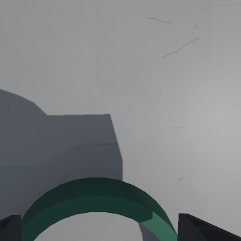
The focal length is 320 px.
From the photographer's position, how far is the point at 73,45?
0.507 ft

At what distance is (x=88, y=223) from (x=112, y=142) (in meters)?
0.05

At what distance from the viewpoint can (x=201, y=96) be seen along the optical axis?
0.543ft

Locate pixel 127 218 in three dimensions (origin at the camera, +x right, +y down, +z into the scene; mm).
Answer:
(4, 54, 174)

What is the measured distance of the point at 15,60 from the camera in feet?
0.50

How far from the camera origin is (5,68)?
6.03 inches

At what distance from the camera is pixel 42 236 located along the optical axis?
171 millimetres

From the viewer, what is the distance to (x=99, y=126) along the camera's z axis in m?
0.16

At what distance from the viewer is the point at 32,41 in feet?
0.50

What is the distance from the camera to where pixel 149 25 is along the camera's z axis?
0.513ft

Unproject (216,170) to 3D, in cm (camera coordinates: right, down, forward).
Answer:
(5.2, 2.7, 17.4)

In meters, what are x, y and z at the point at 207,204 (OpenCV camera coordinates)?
(0.047, 0.046, 0.177)

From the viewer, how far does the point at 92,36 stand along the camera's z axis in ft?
0.51
